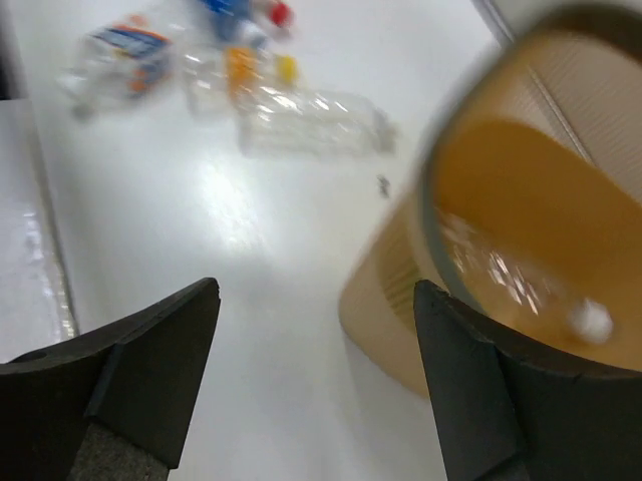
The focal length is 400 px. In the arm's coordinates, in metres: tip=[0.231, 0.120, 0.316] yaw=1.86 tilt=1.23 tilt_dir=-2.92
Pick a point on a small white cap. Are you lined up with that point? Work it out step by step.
Small white cap: at (589, 320)
Spot straight below the gripper: (270, 347)
Error right in the image ≈ 0.286 m
Error up in the image ≈ 0.020 m
Image right, in the arm's axes = (cos(yaw), sin(yaw)) = (cos(1.86), sin(1.86)) = (-0.285, 0.958)
Image up, in the arm's axes = (-sin(yaw), cos(yaw)) = (-0.958, -0.285)
Move = error right × image right + error up × image up = 0.286 × (-0.285, 0.958) + 0.020 × (-0.958, -0.285) = (-0.101, 0.268) m
Goal = tip + move = (0.231, 0.120) + (-0.101, 0.268) = (0.130, 0.388) m
Distance to move = √((-0.101)² + 0.268²) = 0.286 m
Lined up (within 0.02 m)? 0.286 ≥ 0.02, so no
